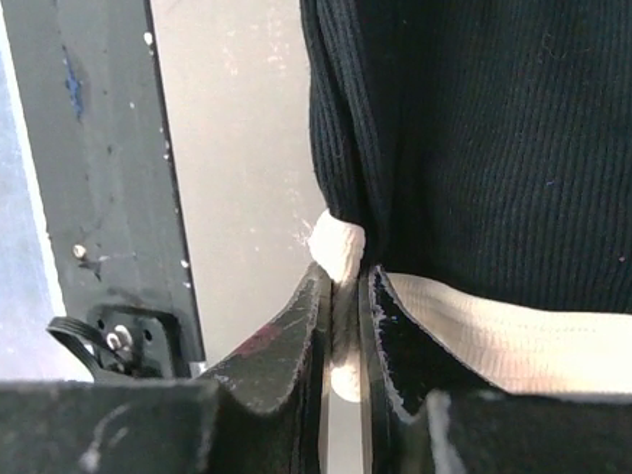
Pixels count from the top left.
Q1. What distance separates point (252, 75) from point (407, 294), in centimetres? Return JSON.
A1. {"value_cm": 11.5}

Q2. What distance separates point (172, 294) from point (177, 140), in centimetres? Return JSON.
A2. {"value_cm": 7.5}

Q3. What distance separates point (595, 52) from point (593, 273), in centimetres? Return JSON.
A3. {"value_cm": 5.2}

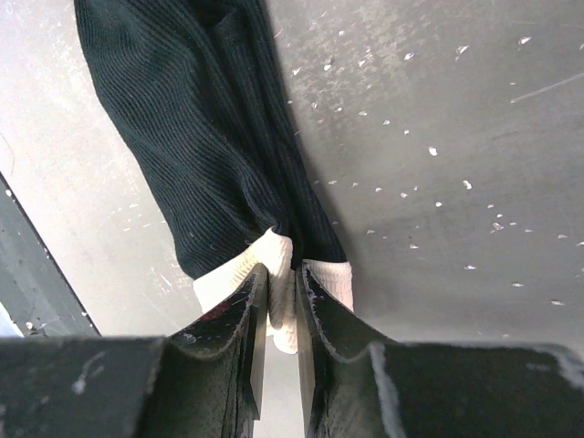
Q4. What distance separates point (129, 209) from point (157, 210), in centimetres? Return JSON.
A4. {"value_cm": 2.3}

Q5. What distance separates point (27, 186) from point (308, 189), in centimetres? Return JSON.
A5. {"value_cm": 21.1}

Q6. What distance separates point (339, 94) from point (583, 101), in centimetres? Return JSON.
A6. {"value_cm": 7.0}

